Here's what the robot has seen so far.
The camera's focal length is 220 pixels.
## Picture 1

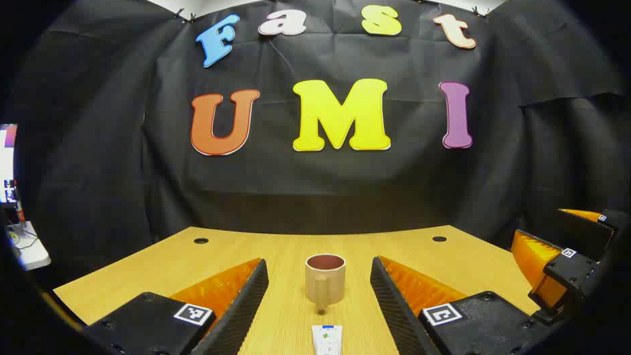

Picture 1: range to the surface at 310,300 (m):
0.346
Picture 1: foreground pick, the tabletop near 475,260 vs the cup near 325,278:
cup
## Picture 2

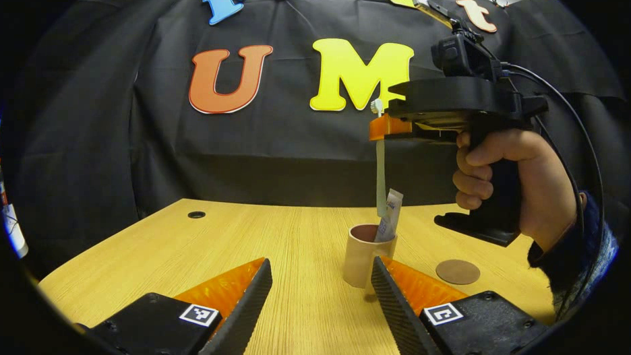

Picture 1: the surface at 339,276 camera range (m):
0.329
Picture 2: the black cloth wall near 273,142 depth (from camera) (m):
0.607
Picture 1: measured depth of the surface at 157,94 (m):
0.693
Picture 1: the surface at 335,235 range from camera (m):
0.711
